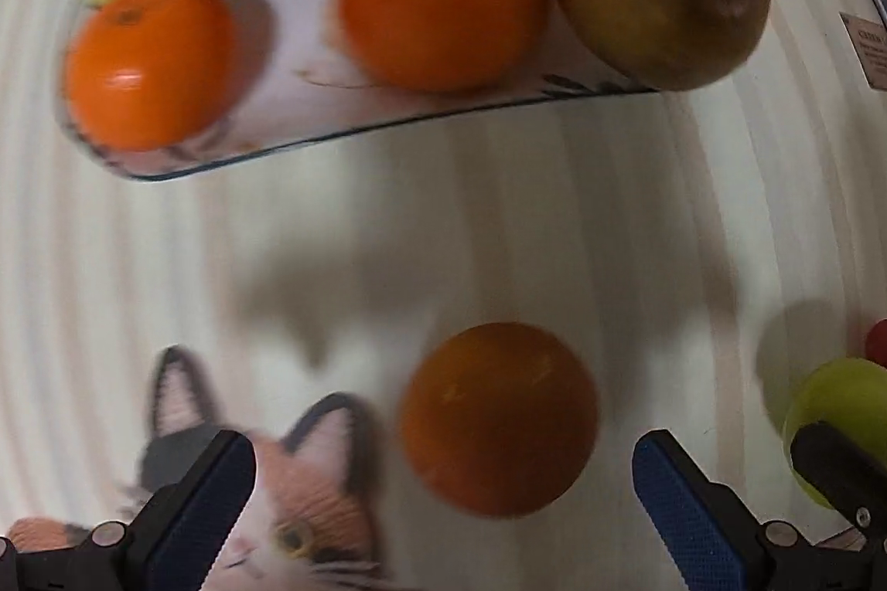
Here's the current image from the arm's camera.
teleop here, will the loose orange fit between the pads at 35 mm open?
No

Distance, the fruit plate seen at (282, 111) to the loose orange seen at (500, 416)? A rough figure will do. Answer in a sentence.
In the real scene, the fruit plate and the loose orange are separated by 121 mm, point to point.

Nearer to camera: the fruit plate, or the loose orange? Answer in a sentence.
In the comparison between the fruit plate and the loose orange, the closer to the camera is the loose orange.

